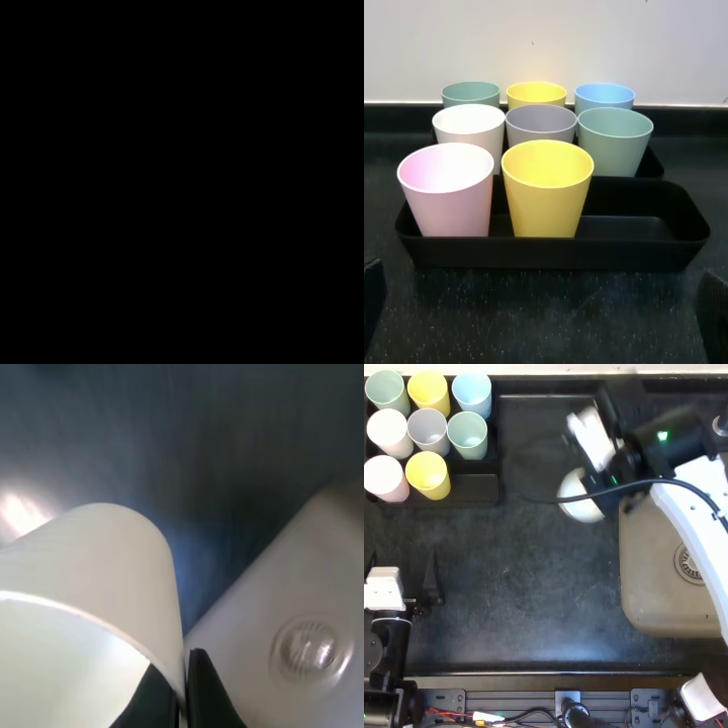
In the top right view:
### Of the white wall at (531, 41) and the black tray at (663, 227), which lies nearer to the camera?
The black tray is closer to the camera.

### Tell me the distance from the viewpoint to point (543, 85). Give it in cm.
44.8 cm or so.

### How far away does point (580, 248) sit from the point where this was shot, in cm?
26.9 cm, roughly.

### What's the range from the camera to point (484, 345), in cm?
The depth is 22.6 cm.

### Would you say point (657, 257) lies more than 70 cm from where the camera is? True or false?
false

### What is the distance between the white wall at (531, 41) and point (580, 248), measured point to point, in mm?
Roughly 296 mm.

